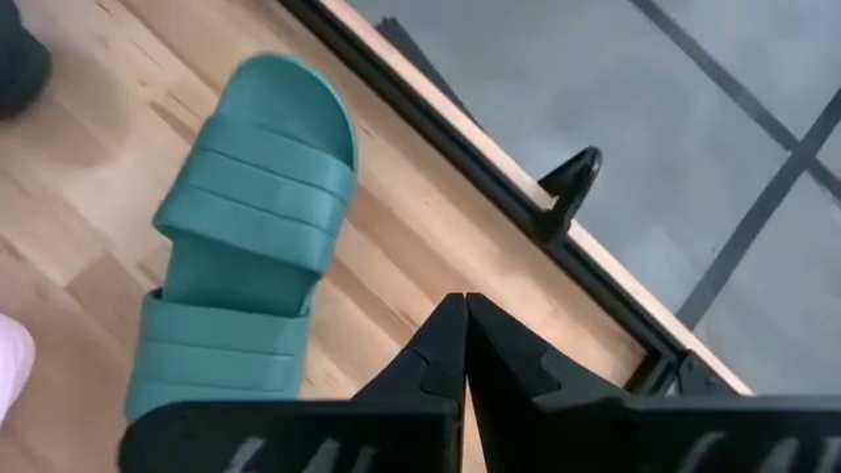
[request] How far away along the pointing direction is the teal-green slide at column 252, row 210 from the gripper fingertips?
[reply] 14.6 cm
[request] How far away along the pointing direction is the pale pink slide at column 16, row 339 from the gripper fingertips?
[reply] 13.3 cm
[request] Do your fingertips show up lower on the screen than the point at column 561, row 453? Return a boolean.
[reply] false
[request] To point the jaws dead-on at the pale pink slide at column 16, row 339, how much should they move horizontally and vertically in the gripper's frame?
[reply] left by 27.3 cm, down by 9.9 cm
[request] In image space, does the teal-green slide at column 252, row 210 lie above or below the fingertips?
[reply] above
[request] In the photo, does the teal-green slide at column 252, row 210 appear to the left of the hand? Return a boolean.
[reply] true
